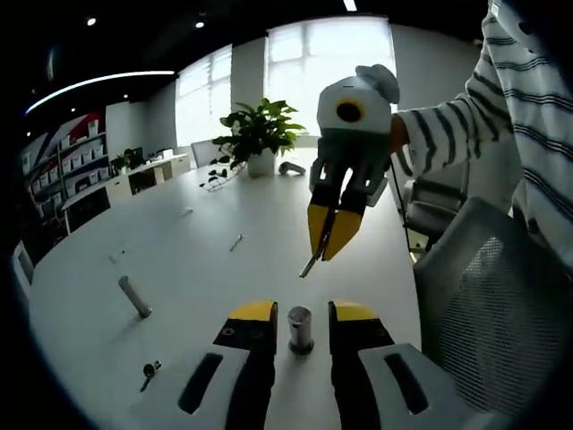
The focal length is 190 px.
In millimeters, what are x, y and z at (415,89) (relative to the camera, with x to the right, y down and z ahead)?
(1363, -1528, 1522)

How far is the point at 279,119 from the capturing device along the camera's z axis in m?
0.742

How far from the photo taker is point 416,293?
0.748 ft

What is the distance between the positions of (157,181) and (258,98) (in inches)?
91.92

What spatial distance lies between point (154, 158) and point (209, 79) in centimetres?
177.0

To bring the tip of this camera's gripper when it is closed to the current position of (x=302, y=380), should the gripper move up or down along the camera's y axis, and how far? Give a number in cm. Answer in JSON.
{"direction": "down", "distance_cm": 10.1}

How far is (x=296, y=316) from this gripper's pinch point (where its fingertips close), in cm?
3.7

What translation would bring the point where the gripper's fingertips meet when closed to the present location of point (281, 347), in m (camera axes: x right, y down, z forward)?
(-0.024, 0.082, 0.058)

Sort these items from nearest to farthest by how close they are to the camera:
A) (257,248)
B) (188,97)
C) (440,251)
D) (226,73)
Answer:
(440,251) → (257,248) → (226,73) → (188,97)

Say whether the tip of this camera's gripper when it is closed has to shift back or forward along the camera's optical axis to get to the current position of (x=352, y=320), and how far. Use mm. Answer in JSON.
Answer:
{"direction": "back", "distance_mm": 31}

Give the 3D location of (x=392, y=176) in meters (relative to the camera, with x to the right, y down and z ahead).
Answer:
(1.139, -0.528, 2.095)

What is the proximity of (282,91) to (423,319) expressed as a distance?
2747 mm

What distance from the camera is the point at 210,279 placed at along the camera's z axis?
26.6 centimetres

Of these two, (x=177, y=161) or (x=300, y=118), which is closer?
(x=300, y=118)

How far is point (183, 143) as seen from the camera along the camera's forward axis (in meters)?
3.231

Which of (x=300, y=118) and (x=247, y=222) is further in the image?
(x=300, y=118)

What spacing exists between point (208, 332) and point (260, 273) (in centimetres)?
12.6

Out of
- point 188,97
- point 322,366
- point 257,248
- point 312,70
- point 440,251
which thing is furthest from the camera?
point 188,97

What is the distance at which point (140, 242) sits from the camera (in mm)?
344

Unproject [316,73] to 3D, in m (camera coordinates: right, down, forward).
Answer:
(0.212, -1.861, 1.904)

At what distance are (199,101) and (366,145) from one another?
3868 millimetres

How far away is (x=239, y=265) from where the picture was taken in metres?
0.298

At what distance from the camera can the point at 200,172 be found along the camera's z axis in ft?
3.357

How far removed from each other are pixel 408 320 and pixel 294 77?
2.733 metres

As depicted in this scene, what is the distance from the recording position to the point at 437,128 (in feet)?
0.651

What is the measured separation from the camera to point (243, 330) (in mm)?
75
